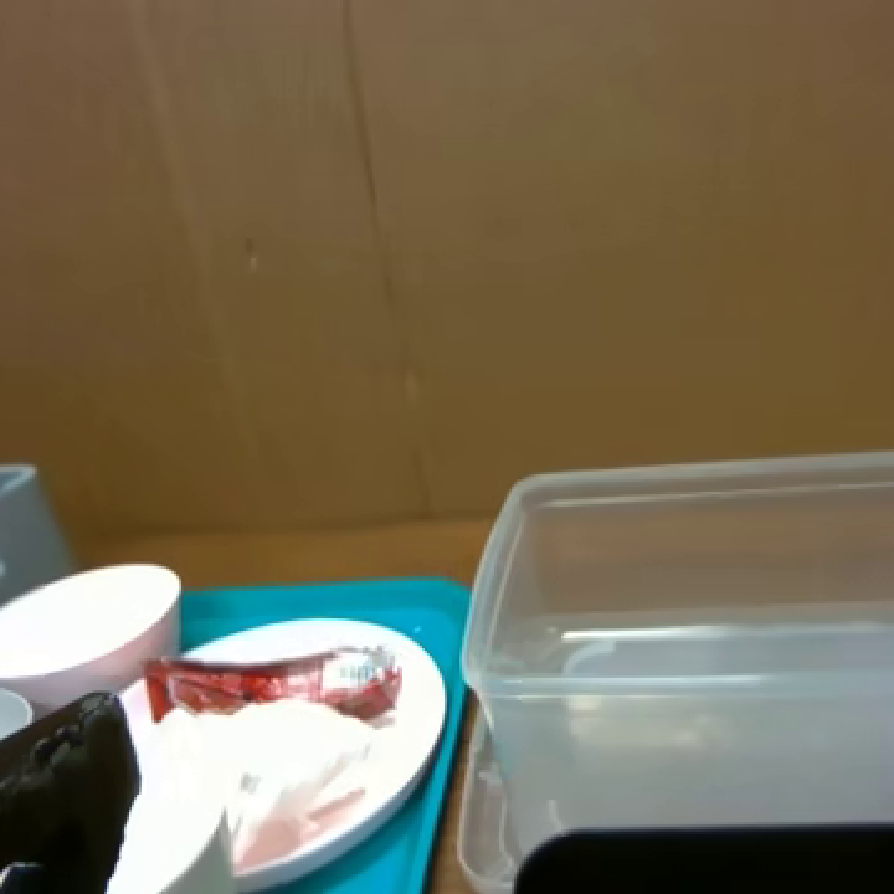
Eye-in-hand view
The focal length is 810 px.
To get the red wrapper closer to the gripper, should someone slide it right or left in the camera image?
a) right b) left
=> a
Seen from the wrist camera, should the robot steer its gripper right or left to retreat from the red wrapper?
a) right b) left
=> a
